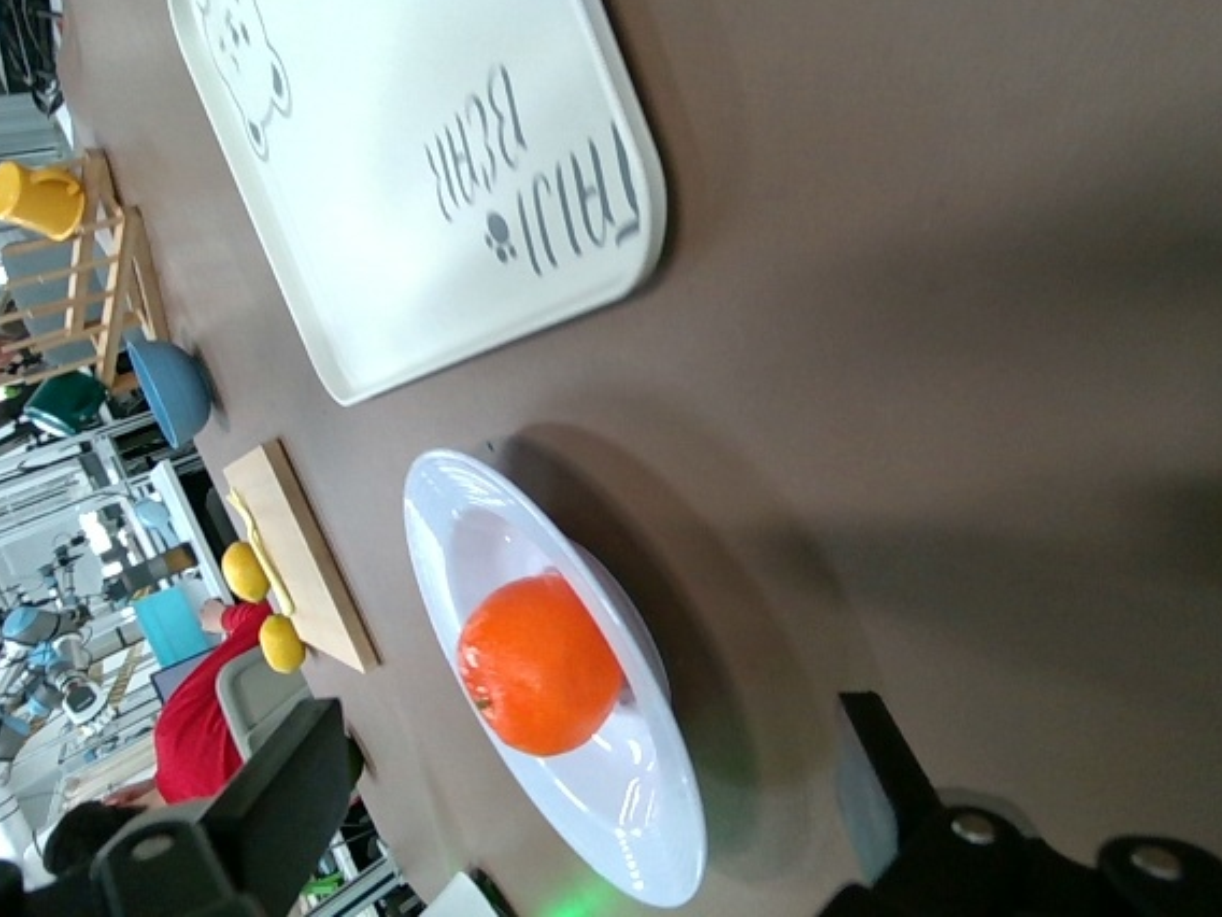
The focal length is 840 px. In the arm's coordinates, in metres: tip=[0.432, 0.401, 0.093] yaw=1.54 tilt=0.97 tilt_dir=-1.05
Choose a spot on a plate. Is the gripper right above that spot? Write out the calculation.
Plate: at (622, 797)
Going straight down, the gripper lands at: (891, 507)
Error right in the picture ≈ -0.093 m
Error up in the picture ≈ -0.219 m
Picture right, in the arm's axes = (cos(yaw), sin(yaw)) = (cos(1.54), sin(1.54)) = (0.031, 1.000)
Picture up, in the arm's axes = (-sin(yaw), cos(yaw)) = (-1.000, 0.031)
Move = error right * picture right + error up * picture up = -0.093 * (0.031, 1.000) + (-0.219) * (-1.000, 0.031) = (0.216, -0.100) m
Target = tip + move = (0.432, 0.401) + (0.216, -0.100) = (0.648, 0.301) m
Length of the move = sqrt(0.216^2 + (-0.100)^2) = 0.238 m
Lined up (within 0.02 m)? 0.238 >= 0.02, so no
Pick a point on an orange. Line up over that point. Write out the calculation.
Orange: at (541, 670)
Going straight down, the gripper lands at: (891, 507)
Error right in the picture ≈ -0.105 m
Error up in the picture ≈ -0.122 m
Picture right, in the arm's axes = (cos(yaw), sin(yaw)) = (cos(1.54), sin(1.54)) = (0.031, 1.000)
Picture up, in the arm's axes = (-sin(yaw), cos(yaw)) = (-1.000, 0.031)
Move = error right * picture right + error up * picture up = -0.105 * (0.031, 1.000) + (-0.122) * (-1.000, 0.031) = (0.119, -0.109) m
Target = tip + move = (0.432, 0.401) + (0.119, -0.109) = (0.551, 0.292) m
Length of the move = sqrt(0.119^2 + (-0.109)^2) = 0.161 m
Already lined up (within 0.02 m)? 0.161 >= 0.02, so no
